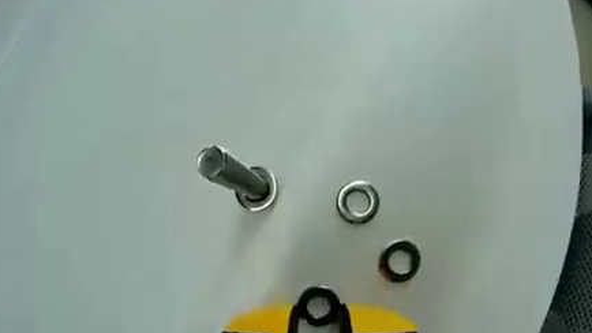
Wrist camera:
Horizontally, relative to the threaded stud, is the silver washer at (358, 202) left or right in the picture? right
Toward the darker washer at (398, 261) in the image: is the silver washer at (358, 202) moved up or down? down
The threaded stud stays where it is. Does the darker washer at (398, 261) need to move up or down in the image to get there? up
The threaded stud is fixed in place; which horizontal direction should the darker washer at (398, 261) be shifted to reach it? left
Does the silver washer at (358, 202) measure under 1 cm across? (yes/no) No
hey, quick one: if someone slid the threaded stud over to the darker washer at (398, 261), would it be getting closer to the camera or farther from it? farther
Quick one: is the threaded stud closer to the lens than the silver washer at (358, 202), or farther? closer
